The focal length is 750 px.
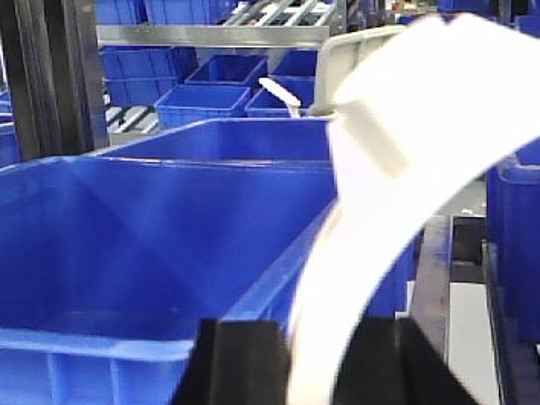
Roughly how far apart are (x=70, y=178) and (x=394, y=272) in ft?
1.044

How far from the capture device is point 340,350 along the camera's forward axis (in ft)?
0.341

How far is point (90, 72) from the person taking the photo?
1.048 m

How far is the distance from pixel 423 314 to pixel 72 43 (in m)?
0.580

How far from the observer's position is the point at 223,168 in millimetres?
704

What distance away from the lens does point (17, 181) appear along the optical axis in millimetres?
678

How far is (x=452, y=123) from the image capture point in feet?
0.321

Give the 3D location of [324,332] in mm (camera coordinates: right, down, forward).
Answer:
(7, 18, 104)

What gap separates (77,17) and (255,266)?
490 mm

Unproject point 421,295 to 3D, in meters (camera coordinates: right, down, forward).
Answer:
(0.163, 0.100, 0.809)

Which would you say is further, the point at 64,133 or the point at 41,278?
the point at 64,133

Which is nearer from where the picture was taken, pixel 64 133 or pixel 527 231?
pixel 527 231

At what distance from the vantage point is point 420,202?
0.323 feet

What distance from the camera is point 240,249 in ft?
2.343

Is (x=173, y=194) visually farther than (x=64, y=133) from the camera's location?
No

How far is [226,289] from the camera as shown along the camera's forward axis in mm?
724

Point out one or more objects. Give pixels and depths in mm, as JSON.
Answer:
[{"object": "white fitting", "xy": [376, 110], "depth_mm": 106}, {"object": "pipe", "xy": [359, 233], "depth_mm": 102}]
